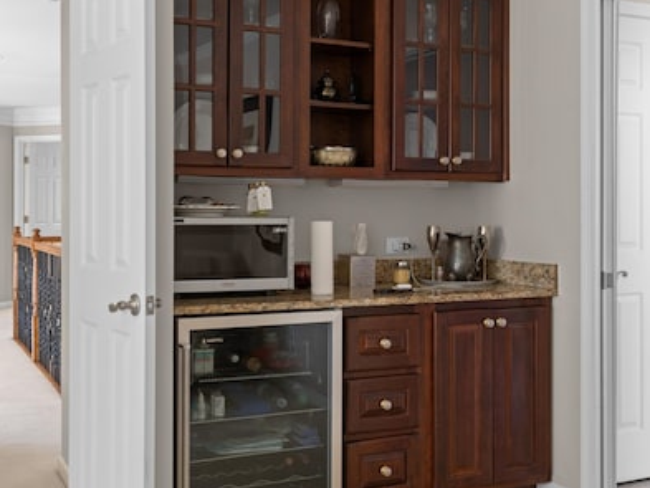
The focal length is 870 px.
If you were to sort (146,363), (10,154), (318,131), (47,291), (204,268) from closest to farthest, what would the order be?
(146,363) < (204,268) < (318,131) < (47,291) < (10,154)

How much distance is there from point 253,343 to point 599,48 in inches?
75.3

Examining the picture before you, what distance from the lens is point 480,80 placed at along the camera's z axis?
4.08 metres

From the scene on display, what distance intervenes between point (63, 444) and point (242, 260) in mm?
1578

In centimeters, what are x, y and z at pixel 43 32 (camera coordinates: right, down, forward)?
(-213, -161, 663)

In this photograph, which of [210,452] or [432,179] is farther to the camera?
[432,179]

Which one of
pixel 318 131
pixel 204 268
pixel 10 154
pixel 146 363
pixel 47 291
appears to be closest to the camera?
pixel 146 363

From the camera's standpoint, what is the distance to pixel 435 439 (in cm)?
366

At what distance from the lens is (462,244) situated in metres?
4.15

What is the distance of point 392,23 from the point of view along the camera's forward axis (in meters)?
3.83

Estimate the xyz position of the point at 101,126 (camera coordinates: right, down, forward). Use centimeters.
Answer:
(-77, -41, 303)

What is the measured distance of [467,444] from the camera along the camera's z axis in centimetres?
374

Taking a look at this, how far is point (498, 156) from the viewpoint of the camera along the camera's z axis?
413 cm

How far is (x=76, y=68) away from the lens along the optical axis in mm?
3206

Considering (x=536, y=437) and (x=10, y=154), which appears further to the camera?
(x=10, y=154)

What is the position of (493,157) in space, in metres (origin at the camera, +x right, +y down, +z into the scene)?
(0.80, -0.41, 4.12)

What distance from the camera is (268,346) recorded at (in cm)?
338

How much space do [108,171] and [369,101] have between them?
137 cm

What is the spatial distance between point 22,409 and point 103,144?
3.34 m

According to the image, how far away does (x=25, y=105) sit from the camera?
10940mm

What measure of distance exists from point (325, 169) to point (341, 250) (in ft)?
1.84

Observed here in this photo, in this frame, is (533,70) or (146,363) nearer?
(146,363)

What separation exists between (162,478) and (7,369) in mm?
4543
